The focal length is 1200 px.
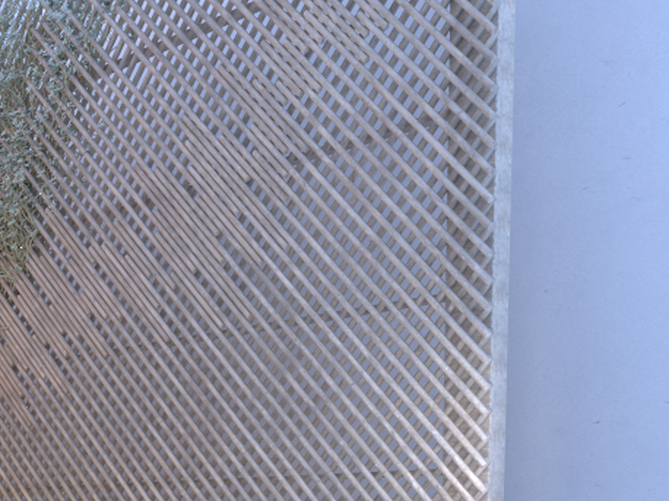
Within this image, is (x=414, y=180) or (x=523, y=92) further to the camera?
(x=523, y=92)

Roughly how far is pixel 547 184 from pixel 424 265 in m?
1.17

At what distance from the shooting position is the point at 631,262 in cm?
635

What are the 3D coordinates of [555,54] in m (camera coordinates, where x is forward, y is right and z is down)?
(6.88, 1.06, -0.87)

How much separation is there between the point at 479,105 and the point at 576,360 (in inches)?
56.0

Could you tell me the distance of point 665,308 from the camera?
6.17 m

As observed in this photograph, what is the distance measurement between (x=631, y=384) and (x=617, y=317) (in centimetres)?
34

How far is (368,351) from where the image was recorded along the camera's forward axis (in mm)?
6011

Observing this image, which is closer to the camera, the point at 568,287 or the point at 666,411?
the point at 666,411

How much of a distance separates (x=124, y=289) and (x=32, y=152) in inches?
48.0

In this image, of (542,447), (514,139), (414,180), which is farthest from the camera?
(514,139)

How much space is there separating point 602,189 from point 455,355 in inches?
52.3

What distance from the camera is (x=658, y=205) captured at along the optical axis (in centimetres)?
631

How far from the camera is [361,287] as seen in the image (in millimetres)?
6164

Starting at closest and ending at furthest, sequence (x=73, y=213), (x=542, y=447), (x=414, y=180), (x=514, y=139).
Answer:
1. (x=414, y=180)
2. (x=542, y=447)
3. (x=514, y=139)
4. (x=73, y=213)

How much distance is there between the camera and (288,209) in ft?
21.2

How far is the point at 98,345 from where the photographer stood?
726cm

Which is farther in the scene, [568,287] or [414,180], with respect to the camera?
[568,287]

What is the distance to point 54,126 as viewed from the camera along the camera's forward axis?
784cm

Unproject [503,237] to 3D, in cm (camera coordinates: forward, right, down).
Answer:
(583, 74, -3)

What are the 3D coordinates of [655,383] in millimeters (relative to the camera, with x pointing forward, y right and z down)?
(6132, 1527, 639)

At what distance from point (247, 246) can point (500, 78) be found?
147 centimetres

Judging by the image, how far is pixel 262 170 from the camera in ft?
21.7
